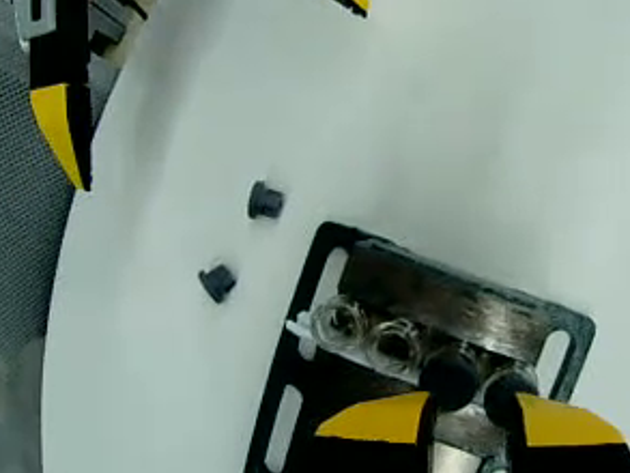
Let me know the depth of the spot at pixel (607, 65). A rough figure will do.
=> 7 inches
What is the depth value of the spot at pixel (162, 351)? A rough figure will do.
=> 10 inches
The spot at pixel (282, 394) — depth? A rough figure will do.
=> 9 inches
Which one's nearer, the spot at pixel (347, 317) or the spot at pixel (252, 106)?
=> the spot at pixel (347, 317)
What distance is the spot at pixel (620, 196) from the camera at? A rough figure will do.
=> 7 inches
